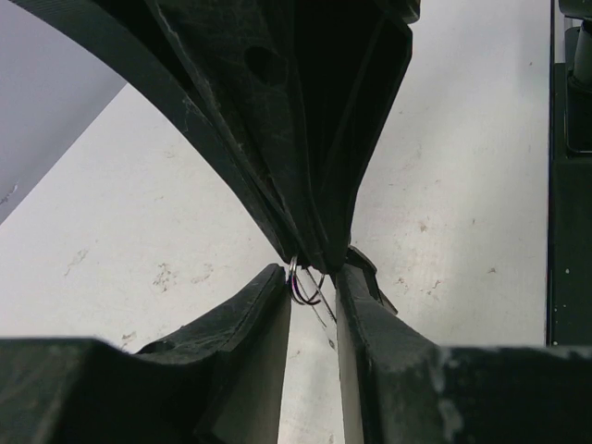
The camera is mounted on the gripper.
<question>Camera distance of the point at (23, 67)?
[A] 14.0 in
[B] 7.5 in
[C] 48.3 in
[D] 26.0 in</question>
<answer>D</answer>
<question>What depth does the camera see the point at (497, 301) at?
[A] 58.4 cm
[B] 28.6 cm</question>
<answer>B</answer>
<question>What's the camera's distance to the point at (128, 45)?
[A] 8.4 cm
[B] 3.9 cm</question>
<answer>A</answer>
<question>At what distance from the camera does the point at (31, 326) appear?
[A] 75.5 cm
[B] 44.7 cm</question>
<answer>B</answer>
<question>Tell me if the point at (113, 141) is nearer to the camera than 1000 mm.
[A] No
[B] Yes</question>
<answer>B</answer>
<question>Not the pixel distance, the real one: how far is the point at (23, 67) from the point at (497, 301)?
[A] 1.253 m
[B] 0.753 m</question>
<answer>B</answer>
